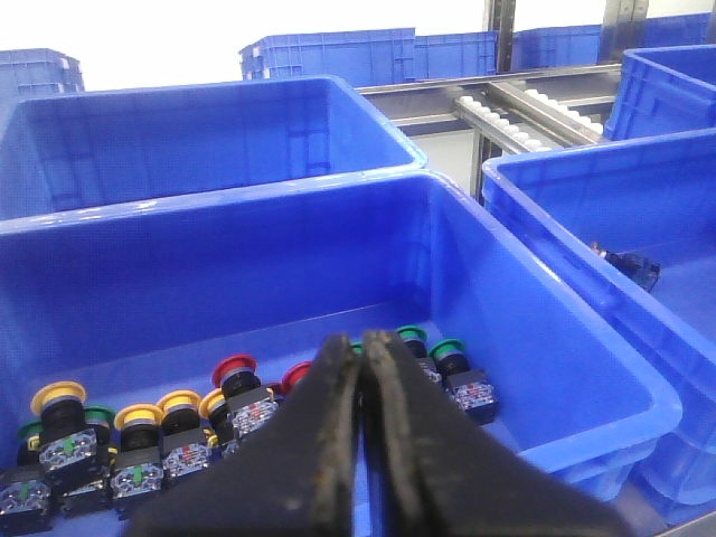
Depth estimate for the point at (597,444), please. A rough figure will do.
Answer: The point at (597,444) sits about 286 millimetres away.
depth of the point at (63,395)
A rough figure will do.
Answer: About 422 millimetres from the camera.
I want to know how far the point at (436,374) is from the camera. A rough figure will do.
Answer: Around 495 millimetres.
